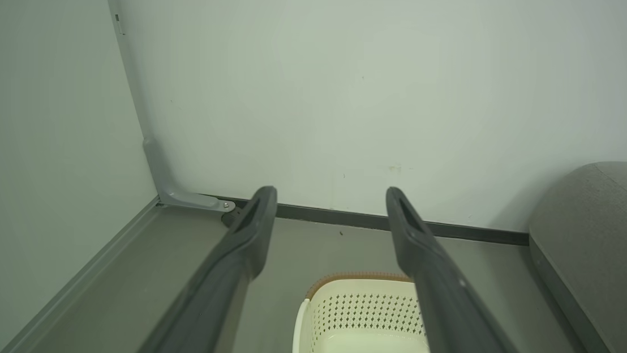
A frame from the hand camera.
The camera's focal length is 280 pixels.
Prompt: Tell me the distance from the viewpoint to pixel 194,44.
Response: 60.3 cm

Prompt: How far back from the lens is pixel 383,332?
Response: 53.7 cm

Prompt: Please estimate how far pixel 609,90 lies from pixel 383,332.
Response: 69.3 cm

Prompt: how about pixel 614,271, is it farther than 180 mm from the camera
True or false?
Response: true

